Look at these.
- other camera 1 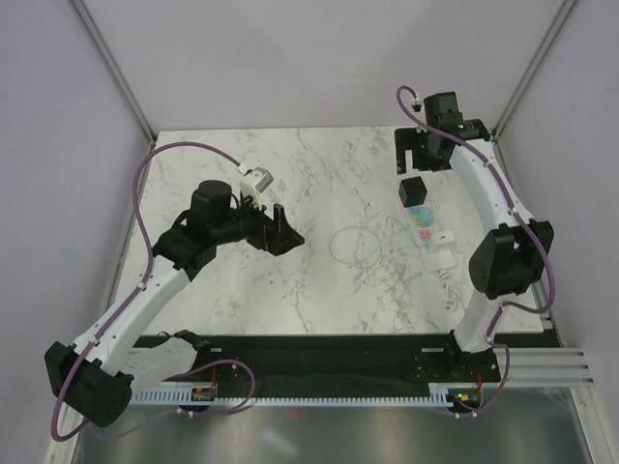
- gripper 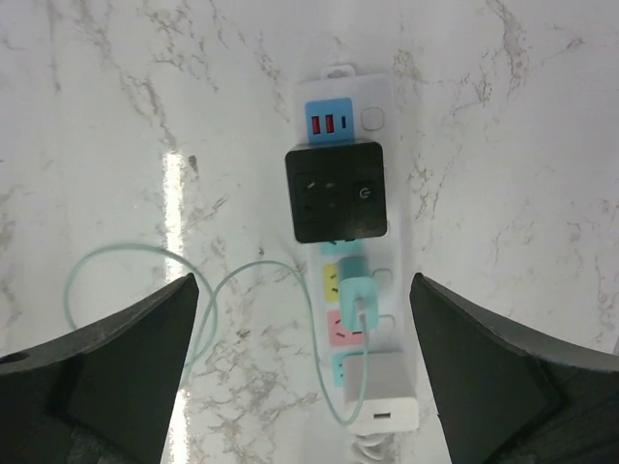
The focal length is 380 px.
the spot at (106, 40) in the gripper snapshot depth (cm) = 29.1
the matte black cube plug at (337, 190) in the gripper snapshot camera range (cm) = 23.0
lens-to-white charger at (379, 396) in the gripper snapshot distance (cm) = 27.8
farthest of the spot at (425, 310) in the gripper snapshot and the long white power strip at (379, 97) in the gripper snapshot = long white power strip at (379, 97) in the gripper snapshot
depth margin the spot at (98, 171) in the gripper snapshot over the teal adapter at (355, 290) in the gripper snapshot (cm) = 4.8
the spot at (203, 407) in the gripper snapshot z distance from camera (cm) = 38.3
